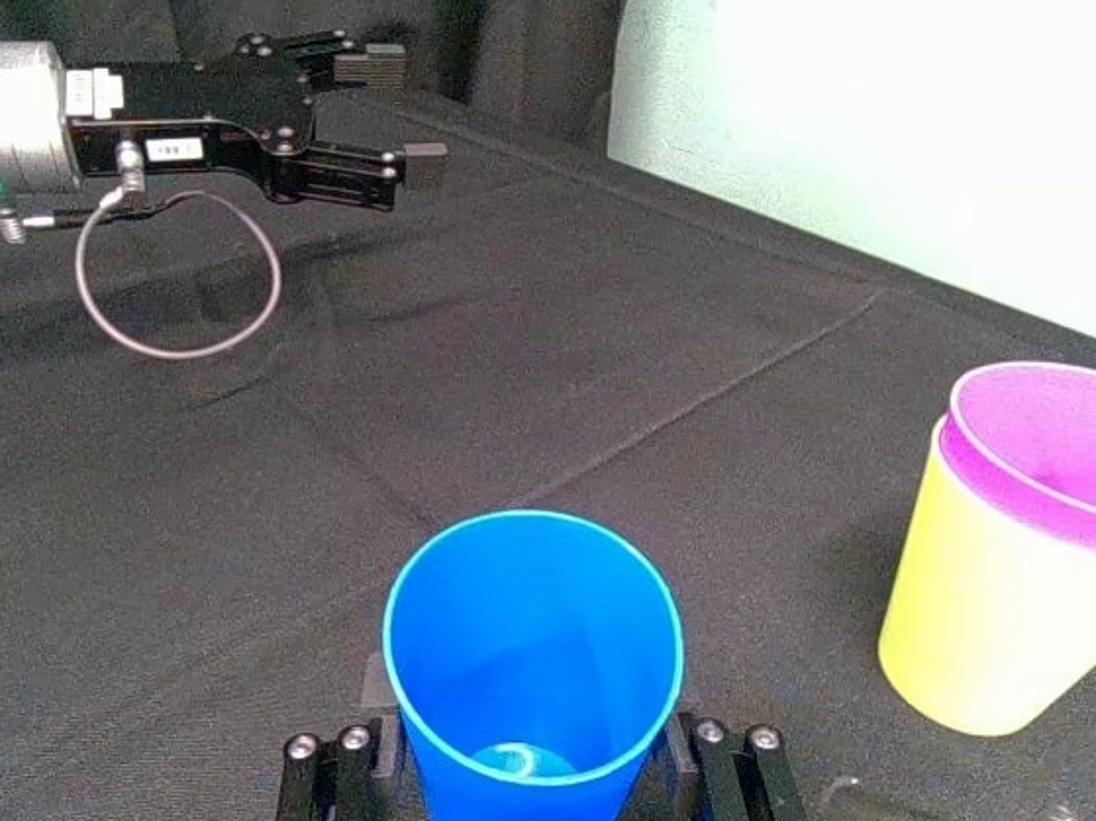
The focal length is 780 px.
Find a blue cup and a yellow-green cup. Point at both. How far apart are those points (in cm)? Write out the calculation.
Blue cup: pixel (530, 657), depth ≈ 18.9 cm
Yellow-green cup: pixel (987, 627), depth ≈ 19.5 cm
Gap in the image plane ≈ 11.7 cm
Depth gap = 19.5 - 18.9 = 0.6 cm
Total distance = sqrt(gap in the image plane^2 + depth gap^2) = sqrt(11.7^2 + 0.6^2) = 11.7 cm
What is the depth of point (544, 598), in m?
0.182
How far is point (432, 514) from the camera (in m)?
0.299
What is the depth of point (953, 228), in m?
0.671
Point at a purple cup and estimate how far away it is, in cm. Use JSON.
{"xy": [1028, 424], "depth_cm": 21.2}
